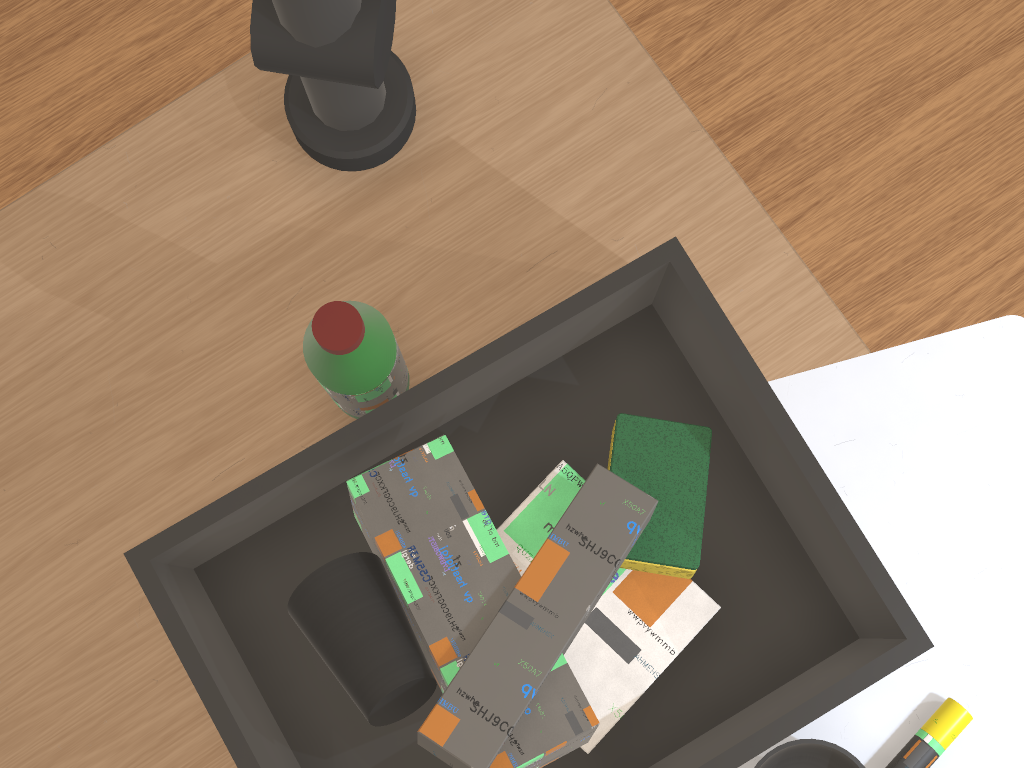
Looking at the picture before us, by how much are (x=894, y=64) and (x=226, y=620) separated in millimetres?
1249

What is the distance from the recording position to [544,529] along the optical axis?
2.981 ft

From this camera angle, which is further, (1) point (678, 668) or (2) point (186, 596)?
(1) point (678, 668)

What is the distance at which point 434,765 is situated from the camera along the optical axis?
0.937 meters

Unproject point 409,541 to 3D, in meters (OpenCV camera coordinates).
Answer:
(-0.063, 0.096, 0.839)

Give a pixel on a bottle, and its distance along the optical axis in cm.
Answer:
(355, 356), 83.0 cm

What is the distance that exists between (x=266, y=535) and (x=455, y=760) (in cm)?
25.1

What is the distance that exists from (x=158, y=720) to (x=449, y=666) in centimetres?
25.6

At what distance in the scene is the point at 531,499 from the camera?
912 millimetres

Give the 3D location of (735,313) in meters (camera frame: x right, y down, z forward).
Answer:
(0.162, -0.051, 0.996)

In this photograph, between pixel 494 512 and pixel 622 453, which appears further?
pixel 494 512

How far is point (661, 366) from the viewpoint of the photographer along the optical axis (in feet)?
3.235

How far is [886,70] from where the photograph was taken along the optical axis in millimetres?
1806

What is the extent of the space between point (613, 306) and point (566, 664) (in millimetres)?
245

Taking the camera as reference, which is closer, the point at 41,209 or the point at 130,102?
the point at 41,209

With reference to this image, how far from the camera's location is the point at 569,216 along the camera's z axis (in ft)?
3.312

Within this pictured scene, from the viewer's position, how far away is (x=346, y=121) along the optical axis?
3.174 ft

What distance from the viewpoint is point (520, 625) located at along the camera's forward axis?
81.5 centimetres
